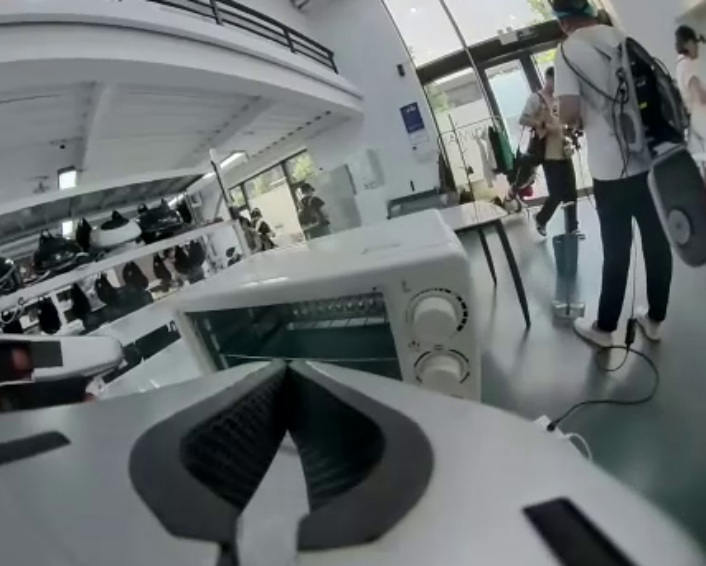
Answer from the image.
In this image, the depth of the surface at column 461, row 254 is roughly 0.7 ft.
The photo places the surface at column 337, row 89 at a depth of 9.9 ft.
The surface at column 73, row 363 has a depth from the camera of 0.3 ft.
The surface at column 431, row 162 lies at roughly 12.3 ft from the camera.
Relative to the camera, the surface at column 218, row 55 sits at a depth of 4.4 ft.
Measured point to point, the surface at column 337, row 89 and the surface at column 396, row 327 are 13.1 ft apart.
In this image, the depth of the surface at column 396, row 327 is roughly 0.8 ft.
